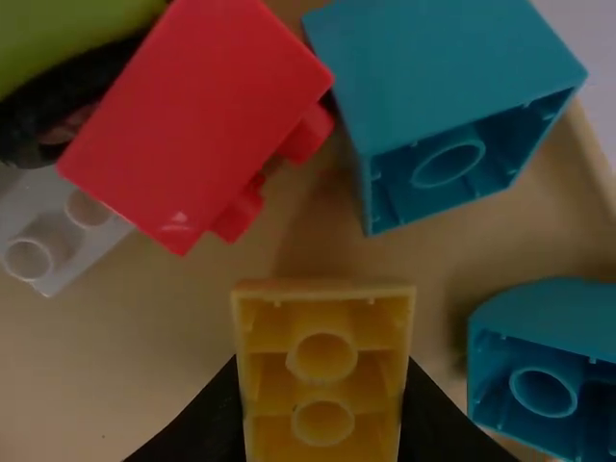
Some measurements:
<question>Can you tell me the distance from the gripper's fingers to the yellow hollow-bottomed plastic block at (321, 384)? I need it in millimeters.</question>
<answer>about 20 millimeters</answer>
